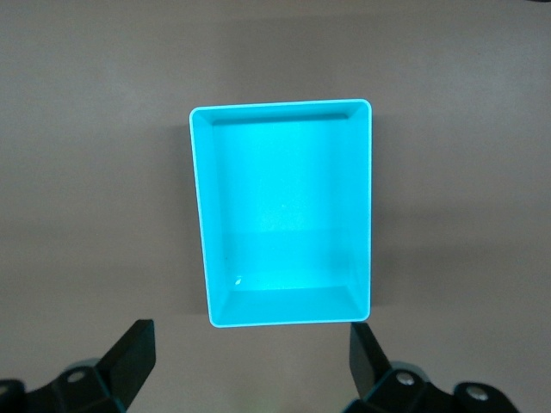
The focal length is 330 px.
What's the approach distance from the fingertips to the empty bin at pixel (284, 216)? about 40.2 cm
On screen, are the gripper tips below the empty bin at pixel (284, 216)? yes
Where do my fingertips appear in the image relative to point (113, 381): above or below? above
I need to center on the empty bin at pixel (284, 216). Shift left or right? right
